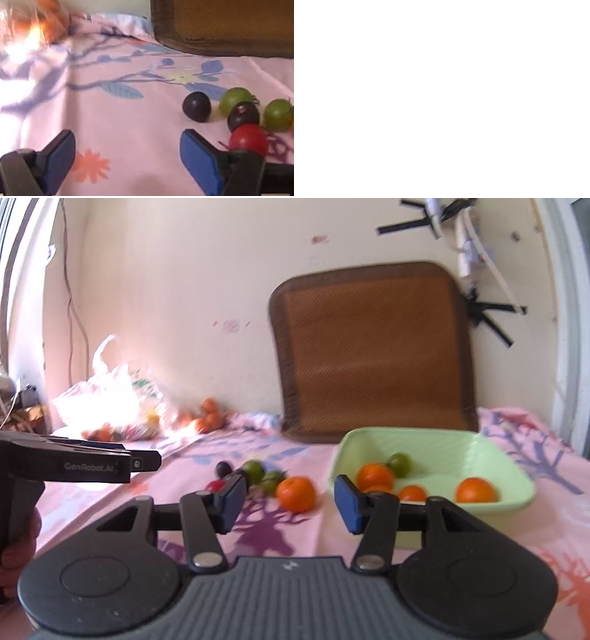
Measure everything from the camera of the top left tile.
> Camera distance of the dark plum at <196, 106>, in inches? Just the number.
9.7
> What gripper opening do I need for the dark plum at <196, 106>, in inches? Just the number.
1.0
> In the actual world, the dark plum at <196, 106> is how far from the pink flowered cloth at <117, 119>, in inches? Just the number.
2.6
